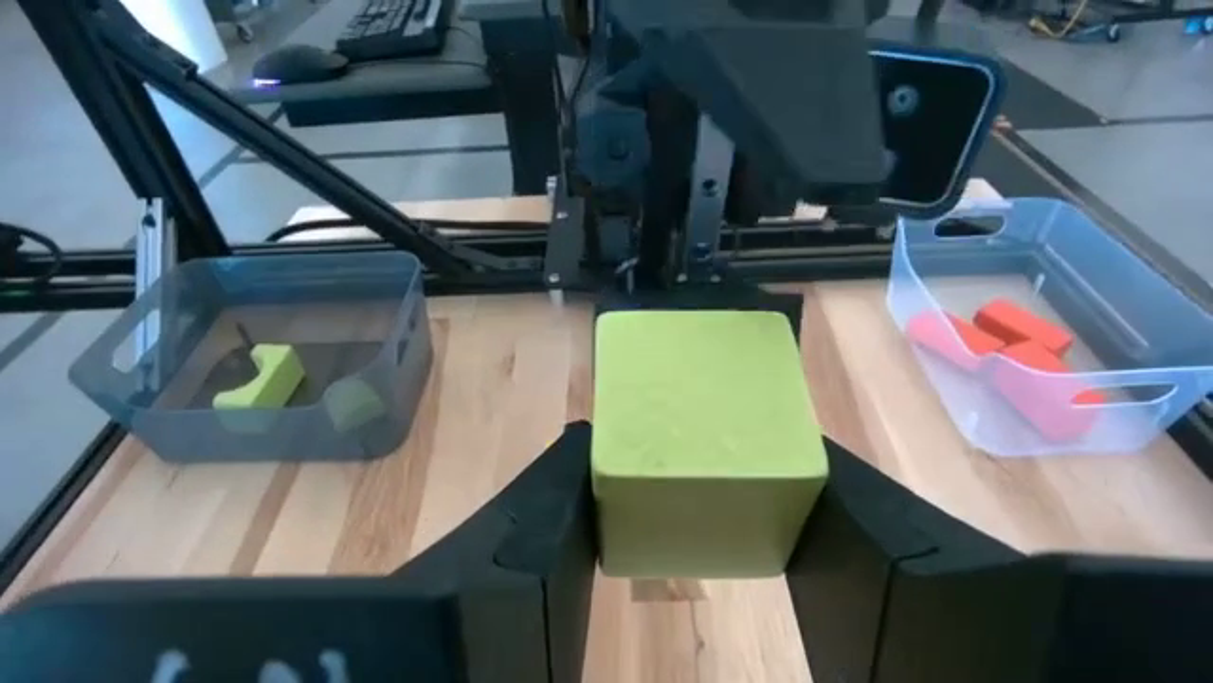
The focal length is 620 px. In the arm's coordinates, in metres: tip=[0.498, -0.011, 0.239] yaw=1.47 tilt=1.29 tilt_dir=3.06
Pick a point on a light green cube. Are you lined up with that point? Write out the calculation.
Light green cube: at (706, 441)
Spot straight below the gripper: (672, 453)
Gap right in the picture ≈ 0.003 m
Gap up in the picture ≈ -0.020 m
Picture right, in the arm's axes = (cos(yaw), sin(yaw)) = (cos(1.47), sin(1.47)) = (0.101, 0.995)
Picture up, in the arm's axes = (-sin(yaw), cos(yaw)) = (-0.995, 0.101)
Move = gap right × picture right + gap up × picture up = 0.003 × (0.101, 0.995) + (-0.020) × (-0.995, 0.101) = (0.020, 0.001) m
New position = tip + move = (0.498, -0.011) + (0.020, 0.001) = (0.518, -0.010) m
Length of the move = √(0.020² + 0.001²) = 0.02002 m
Lined up (within 0.02 m)? 0.02002 ≥ 0.02, so no
